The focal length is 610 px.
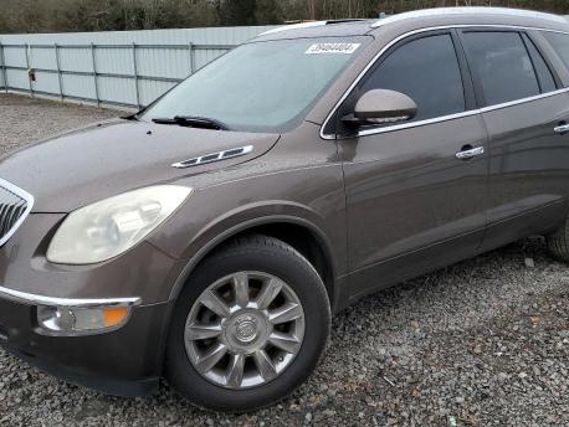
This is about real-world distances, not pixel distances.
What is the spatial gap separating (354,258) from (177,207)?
3.45ft

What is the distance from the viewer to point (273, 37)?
4.04 metres

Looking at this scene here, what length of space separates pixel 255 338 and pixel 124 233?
0.77m

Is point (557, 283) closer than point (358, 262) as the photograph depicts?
No

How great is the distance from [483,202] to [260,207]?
5.53ft

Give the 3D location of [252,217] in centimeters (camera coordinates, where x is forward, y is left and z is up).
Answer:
(271, 14, -2)

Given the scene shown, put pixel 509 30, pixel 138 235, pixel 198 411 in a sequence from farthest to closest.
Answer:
pixel 509 30, pixel 198 411, pixel 138 235

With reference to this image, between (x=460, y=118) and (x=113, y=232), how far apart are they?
7.04 ft

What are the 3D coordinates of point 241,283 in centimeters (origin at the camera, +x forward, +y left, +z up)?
(271, 19, -31)

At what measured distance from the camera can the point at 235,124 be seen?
3194 millimetres

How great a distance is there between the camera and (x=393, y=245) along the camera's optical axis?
3324 mm

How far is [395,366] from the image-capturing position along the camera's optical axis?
10.8ft

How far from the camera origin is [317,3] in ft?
157

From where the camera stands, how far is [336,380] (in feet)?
10.4

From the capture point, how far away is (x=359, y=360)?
132 inches

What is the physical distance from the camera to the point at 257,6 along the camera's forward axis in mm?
56397

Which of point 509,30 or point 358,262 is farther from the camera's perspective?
point 509,30

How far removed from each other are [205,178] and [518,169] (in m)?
2.22

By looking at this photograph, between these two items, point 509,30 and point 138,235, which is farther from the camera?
point 509,30

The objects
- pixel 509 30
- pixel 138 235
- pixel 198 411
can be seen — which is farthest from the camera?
pixel 509 30

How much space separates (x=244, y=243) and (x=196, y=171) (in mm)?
383

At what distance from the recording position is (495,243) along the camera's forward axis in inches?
158

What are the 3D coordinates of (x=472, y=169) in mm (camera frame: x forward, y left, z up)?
(3597, -1127, 264)
